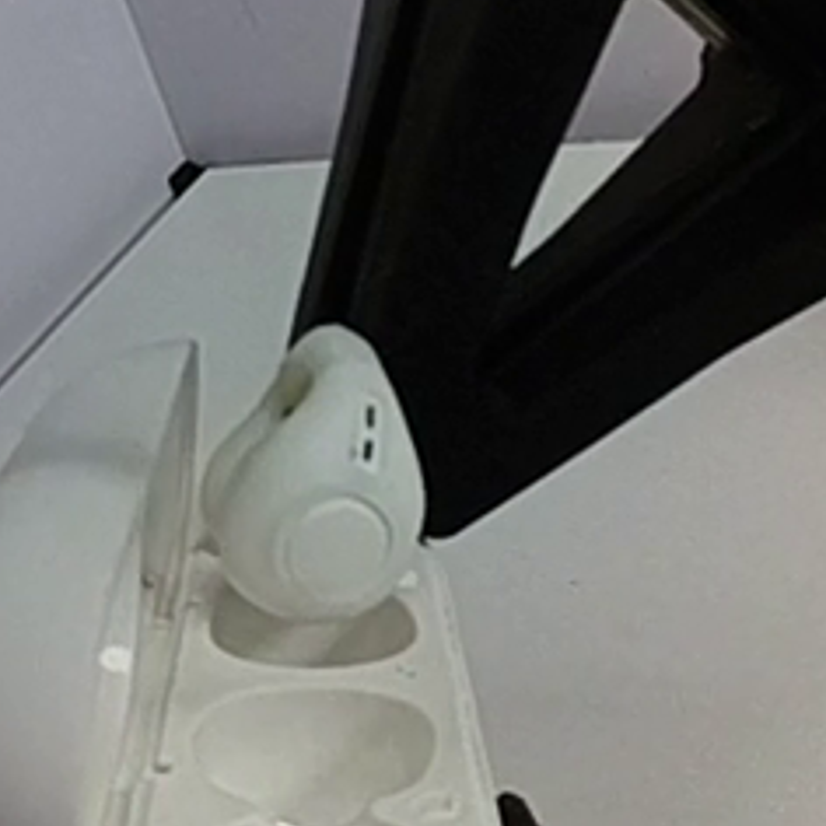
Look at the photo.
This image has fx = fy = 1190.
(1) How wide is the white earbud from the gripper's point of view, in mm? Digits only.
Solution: 17
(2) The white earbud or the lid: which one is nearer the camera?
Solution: lid
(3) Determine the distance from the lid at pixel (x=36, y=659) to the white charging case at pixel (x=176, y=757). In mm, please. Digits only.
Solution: 12
